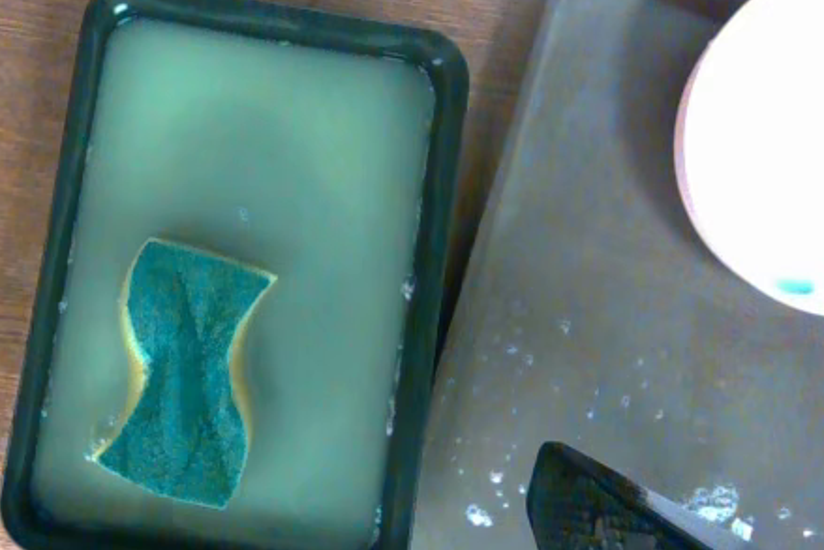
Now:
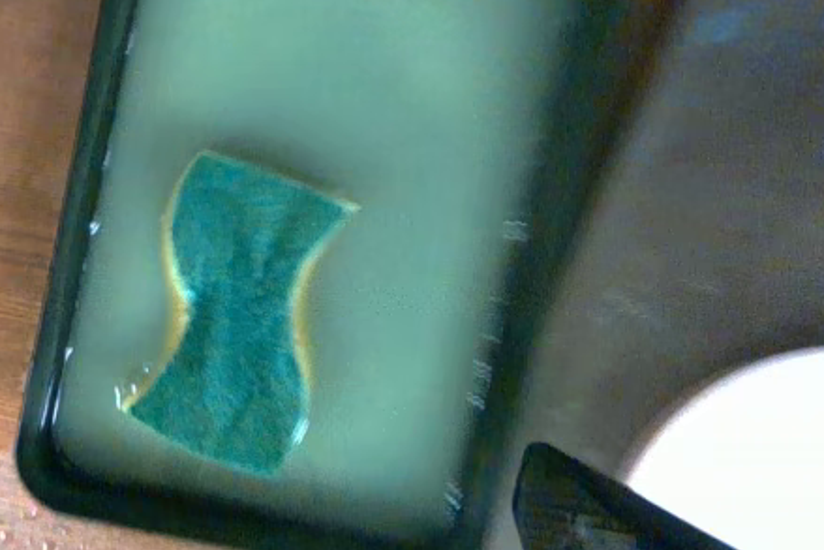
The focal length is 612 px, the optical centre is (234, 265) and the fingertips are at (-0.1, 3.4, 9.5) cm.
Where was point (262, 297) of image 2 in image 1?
[205, 356]
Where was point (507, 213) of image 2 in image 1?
[397, 275]
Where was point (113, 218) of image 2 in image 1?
[79, 296]
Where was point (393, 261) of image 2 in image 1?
[310, 320]
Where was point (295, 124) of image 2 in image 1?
[224, 213]
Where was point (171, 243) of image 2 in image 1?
[128, 314]
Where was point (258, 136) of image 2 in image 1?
[194, 223]
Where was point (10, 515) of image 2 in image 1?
out of view
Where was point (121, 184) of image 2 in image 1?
[84, 267]
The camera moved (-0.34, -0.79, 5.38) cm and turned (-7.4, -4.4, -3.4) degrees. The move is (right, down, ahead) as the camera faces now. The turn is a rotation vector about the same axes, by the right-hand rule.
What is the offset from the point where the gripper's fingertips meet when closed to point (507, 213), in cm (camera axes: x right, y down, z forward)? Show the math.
Match in image 1: (397, 275)
Lens distortion: small
Without the rotation = (397, 275) rotated by (7.4, 4.4, 3.4) degrees = (451, 206)
Disparity in x = 451 - 507 = -56 px
Pixels from centre = 451 - 234 = 217 px
Depth = (focal length * move right - pixels from centre * move ahead) / disparity = (612 * (-0.34) - 217 * 5.38) / (-56) = (-208.08 - 1167.46) / (-56) = -1375.54 / (-56) = 24.6 cm
Right of the camera = (x - centre x) * depth / focal length = (507 - 234) * 24.6 / 612 = 11.0 cm
Down from the camera = (y - centre y) * depth / focal length = (213 - 265) * 24.6 / 612 = -2.1 cm
Offset = (right, down, depth) - fingertips = (11.0, -2.1, 24.6) - (-0.1, 3.4, 9.5) = (11.1, -5.5, 15.1) cm
Between the fingers? no
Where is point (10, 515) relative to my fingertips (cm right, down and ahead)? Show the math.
Match in image 1: out of view, so can't triangulate
Depth ≈ 27.8 cm
Right of the camera = (x - centre x) * depth / focal length = (10 - 234) * 27.8 / 612 = -10.2 cm
Down from the camera = (y - centre y) * depth / focal length = (515 - 265) * 27.8 / 612 = 11.4 cm
Offset = (right, down, depth) - fingertips = (-10.2, 11.4, 27.8) - (-0.1, 3.4, 9.5) = (-10.1, 8.0, 18.3) cm
Between the fingers? no
